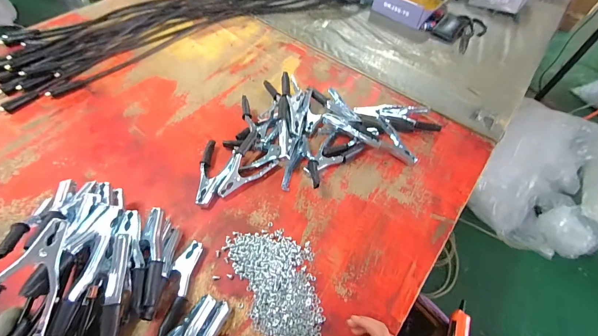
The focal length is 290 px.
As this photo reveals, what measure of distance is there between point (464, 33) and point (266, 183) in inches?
34.60

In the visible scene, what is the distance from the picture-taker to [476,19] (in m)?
1.030

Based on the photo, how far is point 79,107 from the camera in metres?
0.700

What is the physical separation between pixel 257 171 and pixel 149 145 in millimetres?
250

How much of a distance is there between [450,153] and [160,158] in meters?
0.646

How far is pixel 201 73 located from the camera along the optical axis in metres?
0.794

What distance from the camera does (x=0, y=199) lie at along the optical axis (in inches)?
21.72

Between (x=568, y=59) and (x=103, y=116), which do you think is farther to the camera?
(x=568, y=59)

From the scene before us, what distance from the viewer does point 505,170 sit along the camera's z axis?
135.0cm

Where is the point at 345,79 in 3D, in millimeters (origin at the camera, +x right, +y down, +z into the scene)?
(130, -248, 821)

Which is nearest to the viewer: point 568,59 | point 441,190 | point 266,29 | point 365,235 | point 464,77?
point 365,235

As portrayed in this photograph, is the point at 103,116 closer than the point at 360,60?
Yes

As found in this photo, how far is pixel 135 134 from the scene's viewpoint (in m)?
0.661

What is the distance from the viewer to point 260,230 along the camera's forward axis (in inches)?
21.26

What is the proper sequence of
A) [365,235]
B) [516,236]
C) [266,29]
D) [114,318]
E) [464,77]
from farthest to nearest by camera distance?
[516,236]
[266,29]
[464,77]
[365,235]
[114,318]

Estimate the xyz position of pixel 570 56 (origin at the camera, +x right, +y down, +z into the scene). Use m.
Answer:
(1.556, -0.637, 1.669)

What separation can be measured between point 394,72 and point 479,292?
1.115 meters

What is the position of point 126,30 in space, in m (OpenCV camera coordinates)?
(-0.511, -0.408, 0.870)

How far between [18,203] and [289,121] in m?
0.538

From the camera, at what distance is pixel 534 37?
104.8cm

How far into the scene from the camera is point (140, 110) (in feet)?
2.310

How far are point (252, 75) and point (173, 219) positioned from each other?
0.448 meters
